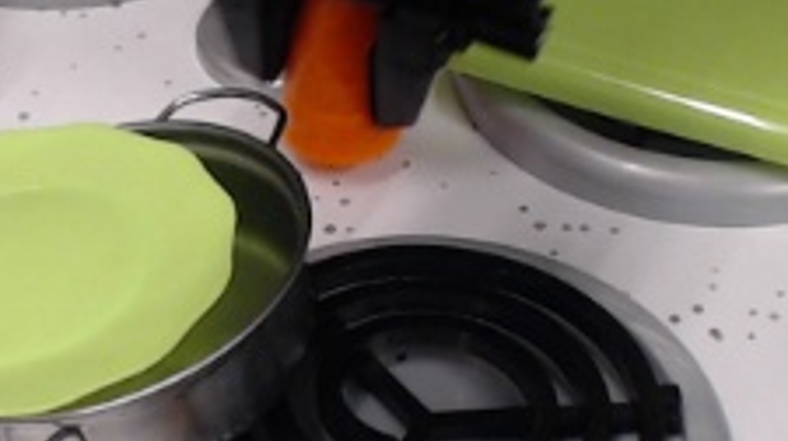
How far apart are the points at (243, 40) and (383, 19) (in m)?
0.05
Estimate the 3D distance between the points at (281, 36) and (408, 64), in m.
0.05
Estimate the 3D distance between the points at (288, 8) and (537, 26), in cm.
7.2
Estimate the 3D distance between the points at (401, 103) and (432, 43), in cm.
2.8
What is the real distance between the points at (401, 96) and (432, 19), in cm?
3.1
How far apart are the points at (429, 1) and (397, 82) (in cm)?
2.7
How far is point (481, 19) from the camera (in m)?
0.49
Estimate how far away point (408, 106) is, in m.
0.52
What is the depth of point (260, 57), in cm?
52.6
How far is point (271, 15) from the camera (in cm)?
51.8
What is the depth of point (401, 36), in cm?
49.1
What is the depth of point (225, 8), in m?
0.51
